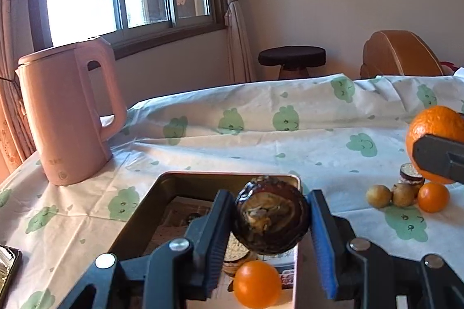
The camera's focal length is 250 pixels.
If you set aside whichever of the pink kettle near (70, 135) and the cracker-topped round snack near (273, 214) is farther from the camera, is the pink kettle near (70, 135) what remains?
No
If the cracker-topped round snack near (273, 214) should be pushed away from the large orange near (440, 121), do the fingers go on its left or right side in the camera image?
Right
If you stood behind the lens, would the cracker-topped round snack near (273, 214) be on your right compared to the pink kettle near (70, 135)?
Yes
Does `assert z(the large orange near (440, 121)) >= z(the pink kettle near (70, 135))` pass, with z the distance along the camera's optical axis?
No
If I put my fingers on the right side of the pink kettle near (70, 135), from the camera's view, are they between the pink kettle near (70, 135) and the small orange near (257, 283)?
Yes
